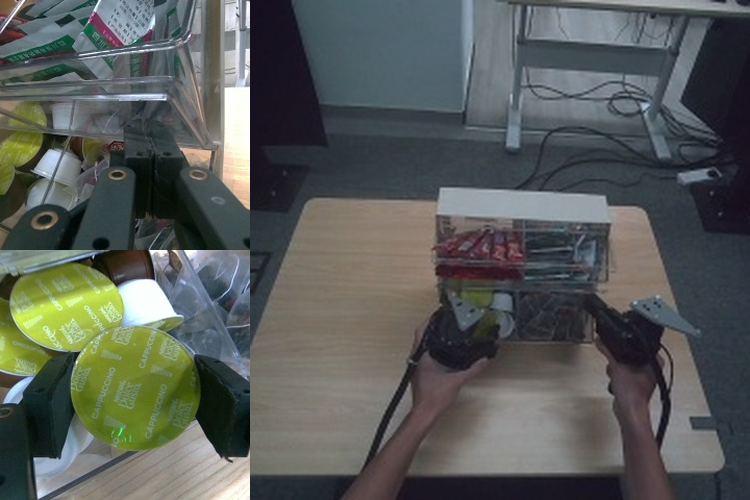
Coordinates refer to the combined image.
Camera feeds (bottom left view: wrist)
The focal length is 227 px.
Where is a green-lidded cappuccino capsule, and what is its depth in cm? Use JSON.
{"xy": [134, 388], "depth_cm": 8.4}
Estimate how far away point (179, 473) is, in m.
0.161
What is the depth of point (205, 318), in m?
0.148
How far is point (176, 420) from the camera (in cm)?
8.4
